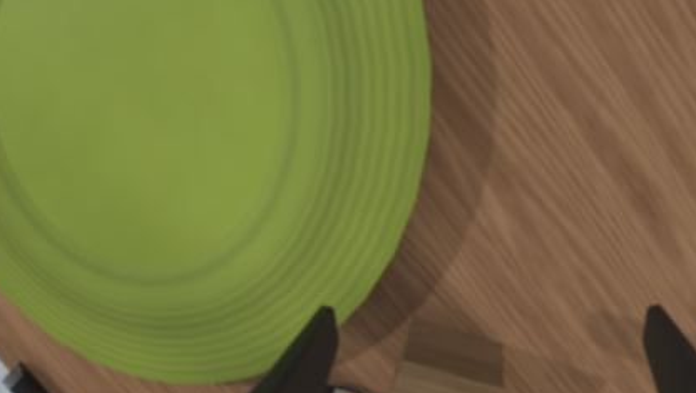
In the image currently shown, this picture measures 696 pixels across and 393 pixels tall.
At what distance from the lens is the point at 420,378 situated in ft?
0.664

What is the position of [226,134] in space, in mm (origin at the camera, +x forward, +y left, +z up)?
(216, 47, 23)

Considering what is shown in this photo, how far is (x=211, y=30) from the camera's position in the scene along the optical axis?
0.203 m

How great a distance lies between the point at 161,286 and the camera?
246 millimetres

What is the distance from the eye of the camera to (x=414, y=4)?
17.3cm

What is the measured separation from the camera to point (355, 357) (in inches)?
9.56

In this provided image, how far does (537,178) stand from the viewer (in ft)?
0.648

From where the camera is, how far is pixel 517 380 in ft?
0.753

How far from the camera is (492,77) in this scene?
18.9 centimetres

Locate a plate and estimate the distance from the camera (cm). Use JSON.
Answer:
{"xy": [173, 77], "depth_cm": 21.3}
